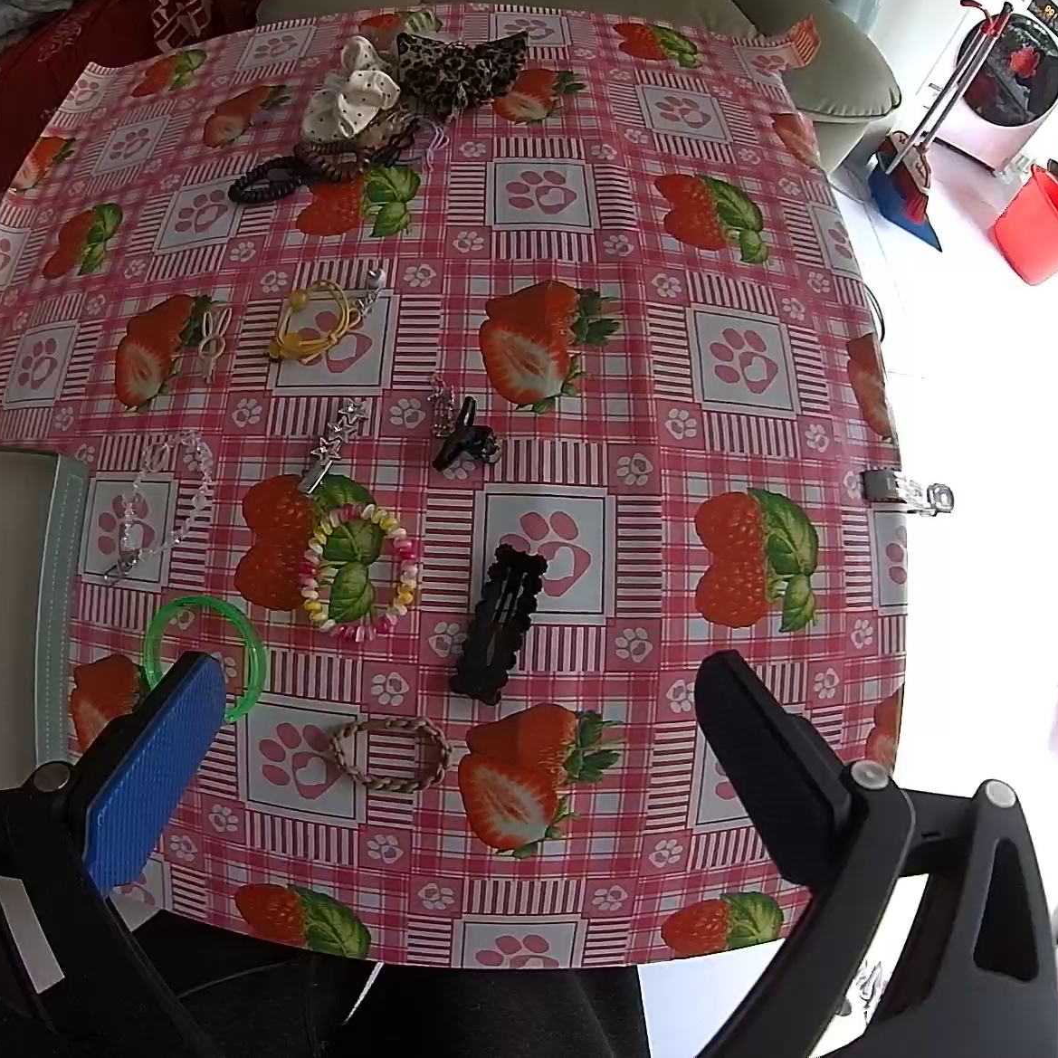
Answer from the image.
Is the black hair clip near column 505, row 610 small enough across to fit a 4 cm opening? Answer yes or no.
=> yes
